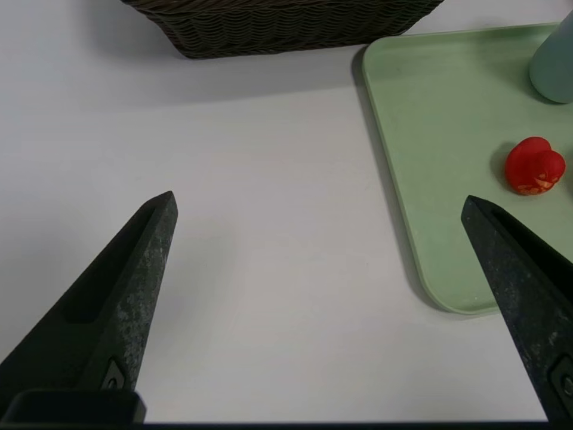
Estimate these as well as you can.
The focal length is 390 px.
Q: Depth reading at the spot at (425, 169)?
(A) 0.342 m
(B) 0.118 m
(C) 0.200 m
A: A
Q: Along the viewing direction, how far away is the spot at (125, 237)?
(A) 0.099 m
(B) 0.046 m
A: A
Q: I want to know how far the spot at (518, 362) is from the camera.
(A) 0.205 m
(B) 0.102 m
(C) 0.144 m
(D) 0.290 m
A: D
Q: How far is the spot at (291, 345) from where the picture was taken?
(A) 0.525 m
(B) 0.286 m
A: B
Q: Please give distance of the spot at (518, 362) from the spot at (444, 169).
(A) 0.167 m
(B) 0.114 m
A: A
Q: How far is the spot at (415, 226) from where the picture was taken?
(A) 0.322 m
(B) 1.415 m
(C) 0.675 m
A: A
Q: What distance separates the spot at (129, 114) from the camera?
(A) 0.346 m
(B) 0.710 m
A: A
Q: I want to know how far the spot at (129, 114) is from the spot at (125, 237).
(A) 0.283 m
(B) 0.172 m
A: A
